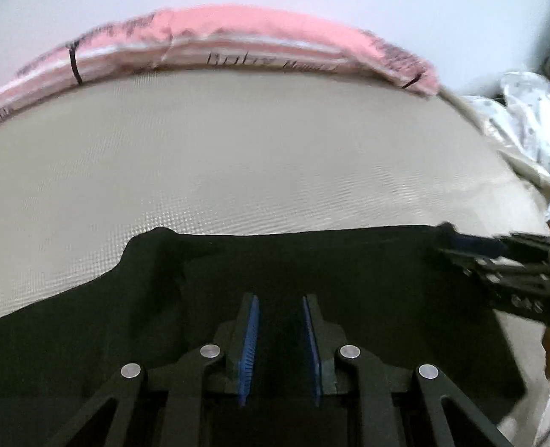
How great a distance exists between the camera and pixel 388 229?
0.688 feet

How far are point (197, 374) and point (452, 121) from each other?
600 mm

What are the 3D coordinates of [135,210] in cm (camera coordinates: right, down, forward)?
(-10.3, -1.0, 17.4)

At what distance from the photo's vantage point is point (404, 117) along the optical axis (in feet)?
1.18

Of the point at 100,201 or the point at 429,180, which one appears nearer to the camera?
the point at 100,201

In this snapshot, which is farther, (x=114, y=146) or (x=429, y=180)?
(x=429, y=180)

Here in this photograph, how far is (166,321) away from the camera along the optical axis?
0.13 m

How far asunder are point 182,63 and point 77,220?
248 mm

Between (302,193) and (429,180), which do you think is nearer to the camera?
(302,193)

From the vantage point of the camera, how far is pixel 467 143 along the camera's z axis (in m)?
0.39

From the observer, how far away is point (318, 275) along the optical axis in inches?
6.74

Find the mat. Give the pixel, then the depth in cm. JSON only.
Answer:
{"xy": [234, 158], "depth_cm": 22.2}

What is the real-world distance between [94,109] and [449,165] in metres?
0.47

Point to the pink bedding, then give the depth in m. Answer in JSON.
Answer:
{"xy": [234, 30], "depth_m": 0.266}

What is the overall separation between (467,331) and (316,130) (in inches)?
9.94

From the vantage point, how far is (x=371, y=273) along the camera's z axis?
0.592 ft

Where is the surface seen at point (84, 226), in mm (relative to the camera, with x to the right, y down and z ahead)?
(-141, 1, 157)

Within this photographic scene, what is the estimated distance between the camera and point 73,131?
0.679 feet

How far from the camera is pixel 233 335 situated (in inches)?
3.51

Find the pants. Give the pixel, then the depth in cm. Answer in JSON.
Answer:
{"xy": [319, 269], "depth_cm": 17.4}
